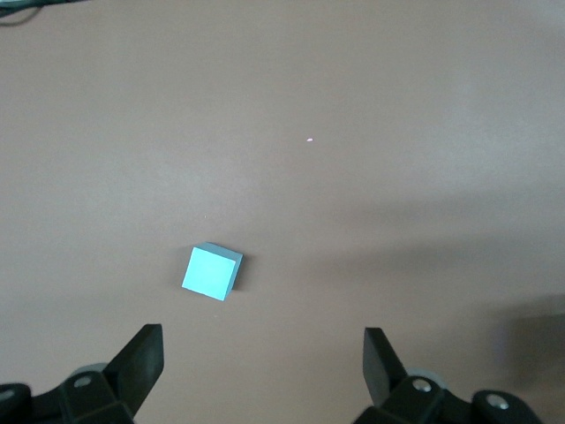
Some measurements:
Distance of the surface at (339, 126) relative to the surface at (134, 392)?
Around 45.7 cm.
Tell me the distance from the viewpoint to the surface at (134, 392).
Roughly 12.3 cm.
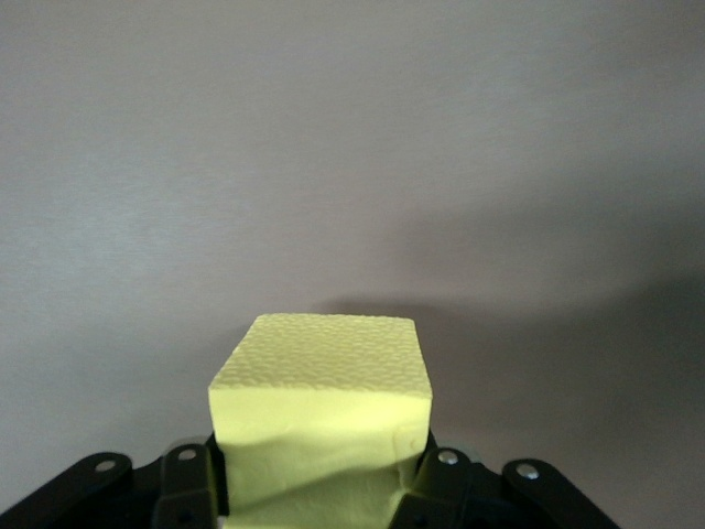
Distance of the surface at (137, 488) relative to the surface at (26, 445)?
Around 16.7 cm.
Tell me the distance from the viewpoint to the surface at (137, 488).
Roughly 10.6 cm.
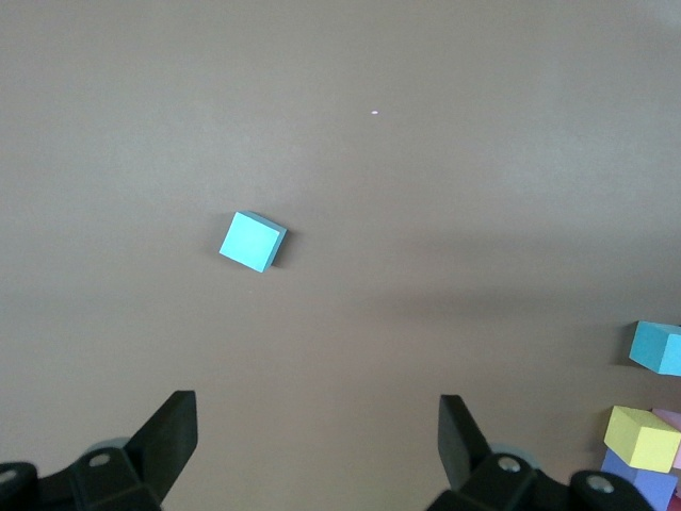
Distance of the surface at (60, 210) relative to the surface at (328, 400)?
Around 48.0 cm.
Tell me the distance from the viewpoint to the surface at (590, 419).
Roughly 62.6 cm.
